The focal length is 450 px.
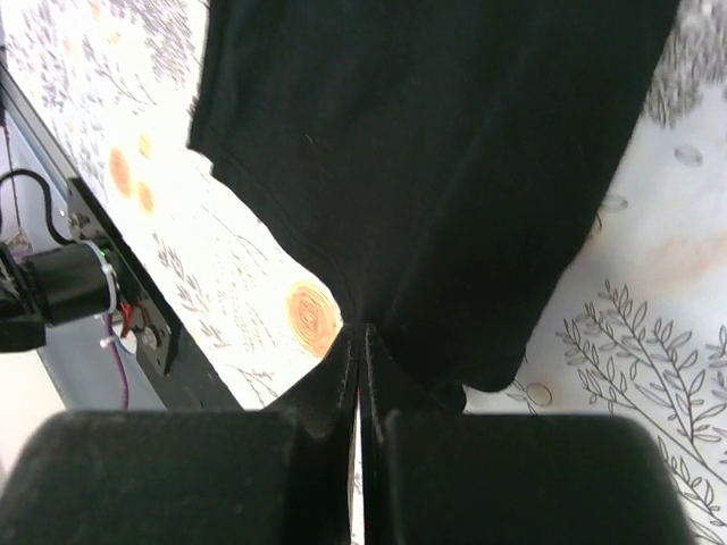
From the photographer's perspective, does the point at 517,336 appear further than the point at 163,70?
No

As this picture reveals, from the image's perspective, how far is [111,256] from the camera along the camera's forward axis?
1.209 ft

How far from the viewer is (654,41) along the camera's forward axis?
10.1 centimetres

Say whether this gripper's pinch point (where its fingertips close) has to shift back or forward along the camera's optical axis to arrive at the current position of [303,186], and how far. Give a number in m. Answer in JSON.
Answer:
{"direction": "forward", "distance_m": 0.047}

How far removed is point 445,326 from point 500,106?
0.232 ft

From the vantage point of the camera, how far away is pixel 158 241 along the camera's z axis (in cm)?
31.8

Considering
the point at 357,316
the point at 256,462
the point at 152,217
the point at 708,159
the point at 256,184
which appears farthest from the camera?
the point at 152,217

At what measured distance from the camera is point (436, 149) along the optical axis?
14.8 cm

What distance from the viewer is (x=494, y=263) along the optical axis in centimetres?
13.9

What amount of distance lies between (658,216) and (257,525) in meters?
0.119

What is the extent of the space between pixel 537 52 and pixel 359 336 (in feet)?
0.297

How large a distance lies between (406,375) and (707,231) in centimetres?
8.0

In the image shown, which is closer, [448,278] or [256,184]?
[448,278]

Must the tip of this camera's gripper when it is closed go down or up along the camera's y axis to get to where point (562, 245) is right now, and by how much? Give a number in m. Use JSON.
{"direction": "up", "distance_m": 0.028}

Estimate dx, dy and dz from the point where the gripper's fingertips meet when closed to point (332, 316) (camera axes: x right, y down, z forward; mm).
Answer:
(-13, -1, 59)

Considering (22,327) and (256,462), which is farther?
(22,327)

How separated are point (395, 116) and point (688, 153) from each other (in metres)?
0.088

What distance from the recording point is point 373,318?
0.174 metres

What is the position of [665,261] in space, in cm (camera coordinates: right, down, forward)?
(7.7, -0.4, 11.3)

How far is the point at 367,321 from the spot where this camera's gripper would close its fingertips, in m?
0.029

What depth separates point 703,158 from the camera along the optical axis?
0.335ft

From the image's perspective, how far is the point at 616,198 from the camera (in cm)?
11.6

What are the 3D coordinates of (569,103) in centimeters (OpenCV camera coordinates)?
(5.3, -4.5, 11.4)

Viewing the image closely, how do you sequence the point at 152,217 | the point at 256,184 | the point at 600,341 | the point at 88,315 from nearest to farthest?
the point at 600,341 → the point at 256,184 → the point at 152,217 → the point at 88,315

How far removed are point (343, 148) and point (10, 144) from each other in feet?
1.873

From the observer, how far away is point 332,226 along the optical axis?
191 millimetres

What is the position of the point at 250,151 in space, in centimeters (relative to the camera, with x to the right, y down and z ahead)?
(-5.5, -6.1, 21.6)
